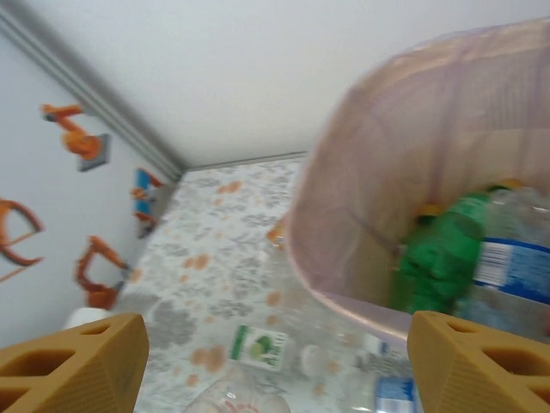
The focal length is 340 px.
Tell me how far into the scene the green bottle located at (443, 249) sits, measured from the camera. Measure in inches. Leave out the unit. 12.0
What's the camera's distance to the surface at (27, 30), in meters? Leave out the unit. 0.726
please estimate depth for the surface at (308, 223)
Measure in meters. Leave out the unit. 0.268
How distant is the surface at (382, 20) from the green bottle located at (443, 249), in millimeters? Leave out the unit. 382
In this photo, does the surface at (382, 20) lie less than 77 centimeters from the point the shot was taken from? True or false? true
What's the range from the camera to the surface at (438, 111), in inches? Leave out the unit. 13.0
